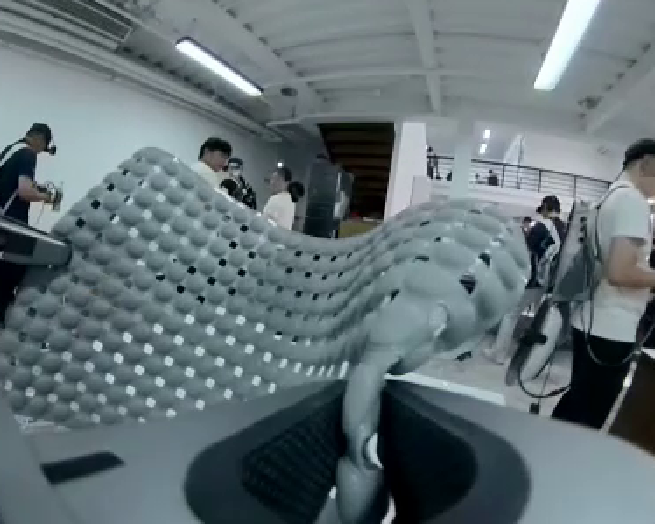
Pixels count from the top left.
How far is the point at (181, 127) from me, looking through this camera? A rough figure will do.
3.2 m

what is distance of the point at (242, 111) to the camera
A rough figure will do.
3.5 m

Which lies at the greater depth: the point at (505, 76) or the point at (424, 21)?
the point at (505, 76)

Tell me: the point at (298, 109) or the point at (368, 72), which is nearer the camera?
the point at (368, 72)

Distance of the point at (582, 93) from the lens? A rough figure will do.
1.6 m

